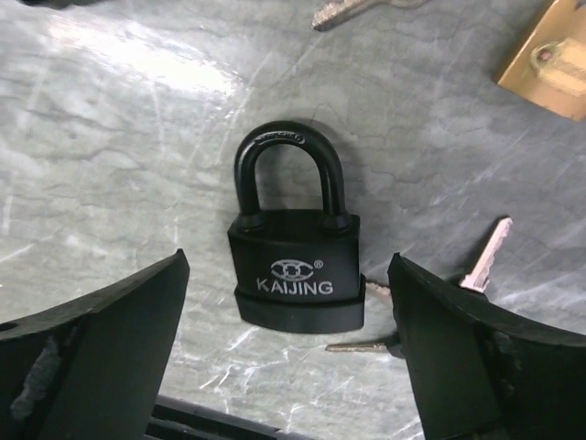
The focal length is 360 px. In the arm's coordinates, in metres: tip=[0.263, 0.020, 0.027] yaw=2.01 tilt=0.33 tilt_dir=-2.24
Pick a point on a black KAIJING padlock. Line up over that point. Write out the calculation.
Black KAIJING padlock: at (294, 266)
Going straight down, the gripper lands at: (286, 262)
Gap right in the image ≈ 0.005 m
Gap up in the image ≈ 0.005 m
Image right, in the arm's axes = (cos(yaw), sin(yaw)) = (cos(2.01), sin(2.01)) = (-0.425, 0.905)
Image up, in the arm's axes = (-sin(yaw), cos(yaw)) = (-0.905, -0.425)
Move = gap right × image right + gap up × image up = 0.005 × (-0.425, 0.905) + 0.005 × (-0.905, -0.425) = (-0.007, 0.002) m
Target = tip + move = (0.263, 0.020) + (-0.007, 0.002) = (0.256, 0.022) m
Distance to move = √((-0.007)² + 0.002²) = 0.007 m
Lined up already (within 0.02 m)? 0.007 < 0.02, so yes
